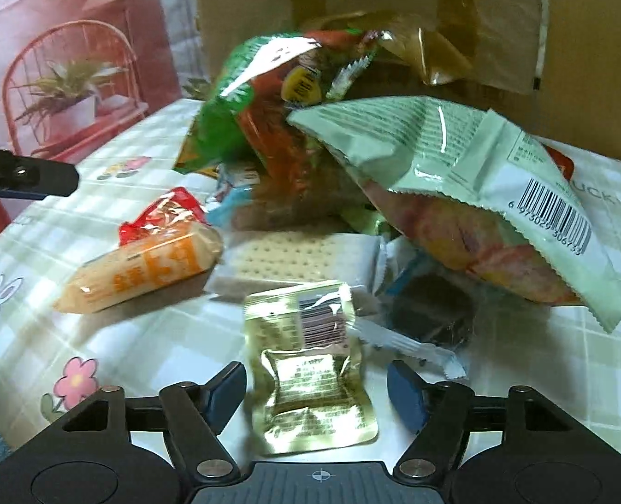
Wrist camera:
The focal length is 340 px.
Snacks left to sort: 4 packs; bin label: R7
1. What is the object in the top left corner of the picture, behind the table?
It is a red chair with a potted plant on it.
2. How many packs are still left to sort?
4 packs
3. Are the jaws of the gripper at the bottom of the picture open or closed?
The gripper jaws are open, with a gap between them.
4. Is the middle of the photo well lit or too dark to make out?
Well lit
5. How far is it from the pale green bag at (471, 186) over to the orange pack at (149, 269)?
Approximately 0.189 m.
